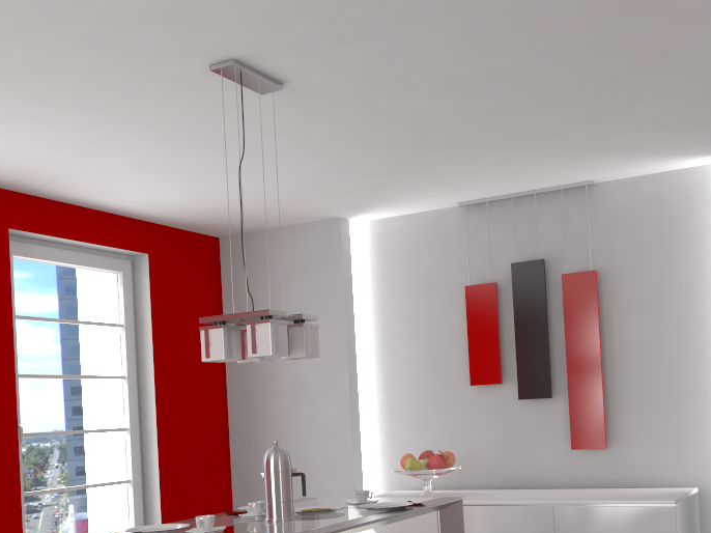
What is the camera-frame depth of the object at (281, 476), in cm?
330.6
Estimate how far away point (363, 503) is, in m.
3.689
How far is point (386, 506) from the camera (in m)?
3.478
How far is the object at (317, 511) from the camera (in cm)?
347.5
